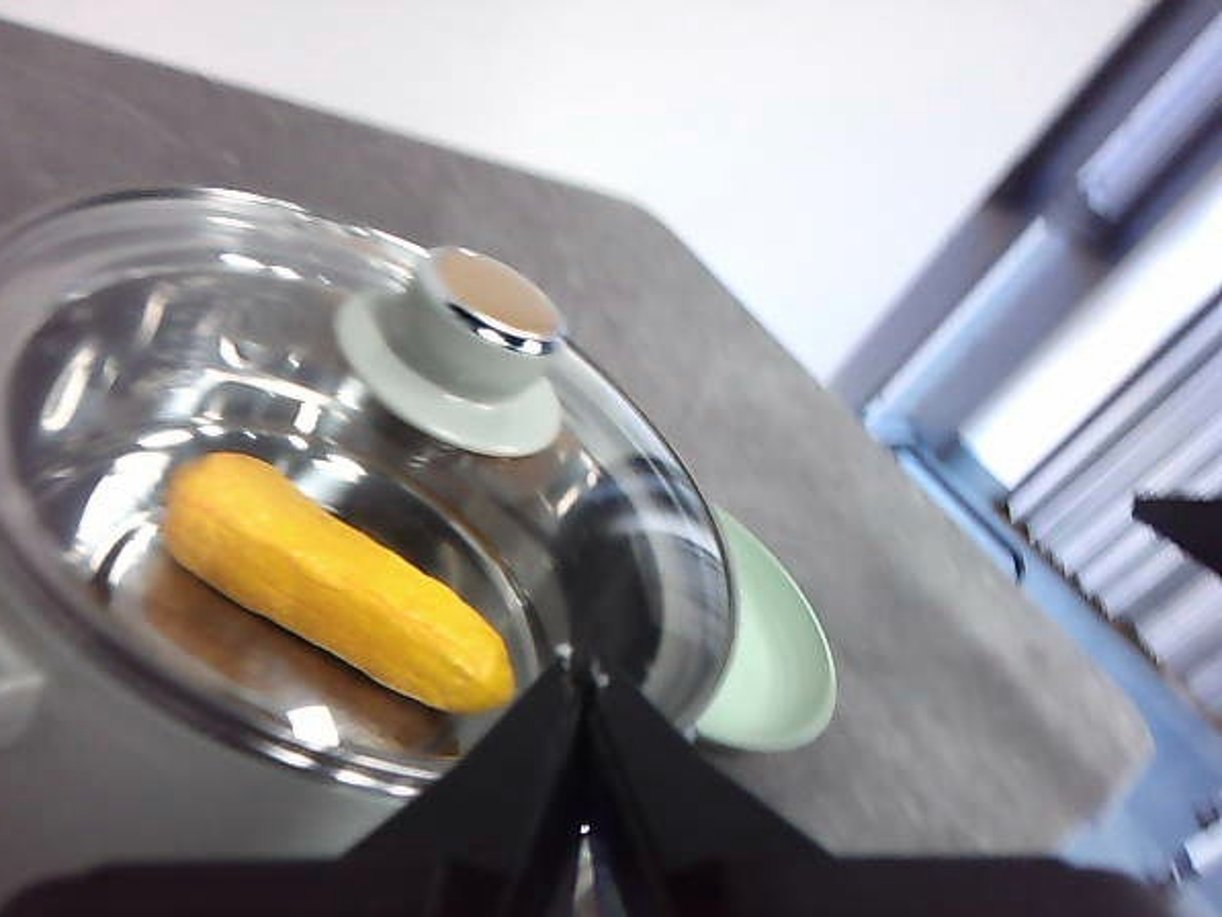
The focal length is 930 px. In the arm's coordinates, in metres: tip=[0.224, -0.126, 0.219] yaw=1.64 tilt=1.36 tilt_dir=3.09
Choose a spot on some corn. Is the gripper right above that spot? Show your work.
Corn: at (330, 578)
Spot straight below the gripper: below the image
Gap right in the image ≈ -0.025 m
Gap up in the image ≈ 0.145 m
Image right, in the arm's axes = (cos(yaw), sin(yaw)) = (cos(1.64), sin(1.64)) = (-0.069, 0.998)
Image up, in the arm's axes = (-sin(yaw), cos(yaw)) = (-0.998, -0.069)
Move = gap right × image right + gap up × image up = -0.025 × (-0.069, 0.998) + 0.145 × (-0.998, -0.069) = (-0.143, -0.035) m
New position = tip + move = (0.224, -0.126) + (-0.143, -0.035) = (0.081, -0.161) m
Length of the move = √((-0.143)² + (-0.035)²) = 0.147 m
Lined up (within 0.02 m)? 0.147 ≥ 0.02, so no
